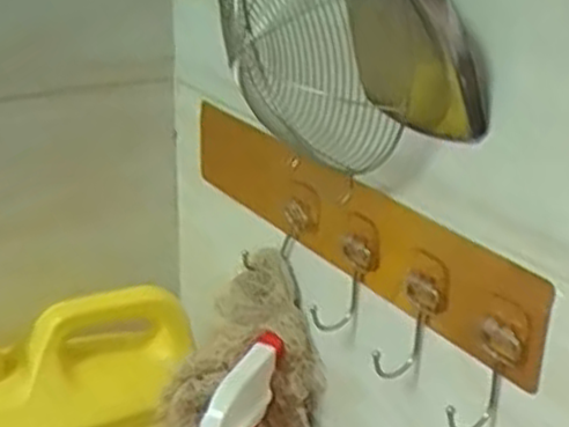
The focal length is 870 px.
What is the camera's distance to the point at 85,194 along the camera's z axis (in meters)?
0.706

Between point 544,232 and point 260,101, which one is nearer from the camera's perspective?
point 544,232

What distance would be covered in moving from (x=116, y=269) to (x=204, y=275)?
75 millimetres

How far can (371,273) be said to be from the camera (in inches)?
20.98

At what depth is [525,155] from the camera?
1.362 feet

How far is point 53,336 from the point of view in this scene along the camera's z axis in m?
0.616

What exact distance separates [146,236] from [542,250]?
16.26 inches

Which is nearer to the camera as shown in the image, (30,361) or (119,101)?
(30,361)

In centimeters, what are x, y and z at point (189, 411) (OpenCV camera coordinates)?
(-6.6, 13.7, 60.8)

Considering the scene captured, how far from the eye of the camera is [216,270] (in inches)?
29.85

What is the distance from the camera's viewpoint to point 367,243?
524 millimetres

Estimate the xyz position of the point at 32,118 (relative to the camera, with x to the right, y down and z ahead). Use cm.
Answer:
(-18.3, -6.9, 64.7)

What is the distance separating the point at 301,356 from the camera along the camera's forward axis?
0.593 meters

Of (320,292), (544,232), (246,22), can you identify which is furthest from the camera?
(320,292)

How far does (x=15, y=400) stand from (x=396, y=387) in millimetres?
265

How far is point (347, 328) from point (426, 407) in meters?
0.074

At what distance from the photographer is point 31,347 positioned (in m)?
0.615

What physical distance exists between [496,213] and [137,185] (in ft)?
1.239

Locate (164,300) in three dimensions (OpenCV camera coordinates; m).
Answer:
(-0.088, 0.064, 0.644)

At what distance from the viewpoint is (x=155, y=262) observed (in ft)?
2.521

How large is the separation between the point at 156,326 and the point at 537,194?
13.49 inches

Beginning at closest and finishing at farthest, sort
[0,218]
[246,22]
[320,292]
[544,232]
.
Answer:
[544,232], [246,22], [320,292], [0,218]

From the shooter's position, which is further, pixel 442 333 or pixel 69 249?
pixel 69 249
